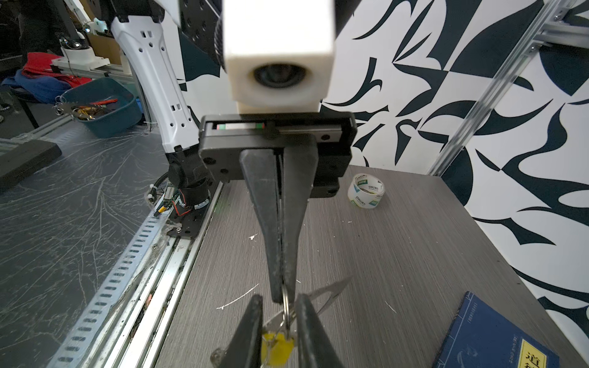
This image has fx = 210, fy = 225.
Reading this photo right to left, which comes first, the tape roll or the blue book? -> the blue book
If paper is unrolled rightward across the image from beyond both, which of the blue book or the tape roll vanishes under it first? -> the tape roll
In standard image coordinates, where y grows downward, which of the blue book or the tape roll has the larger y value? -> the blue book
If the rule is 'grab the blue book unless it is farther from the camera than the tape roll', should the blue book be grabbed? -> yes
